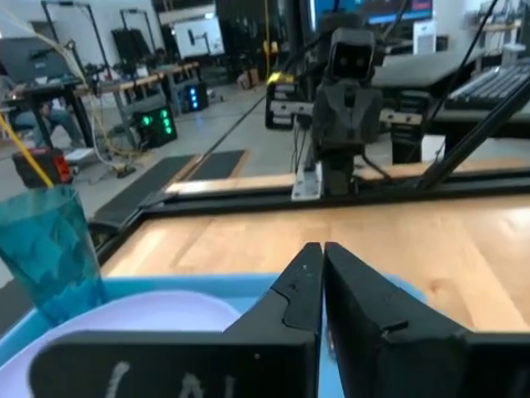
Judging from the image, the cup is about 145 millimetres long.
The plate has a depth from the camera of 392 millimetres.
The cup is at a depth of 360 millimetres.
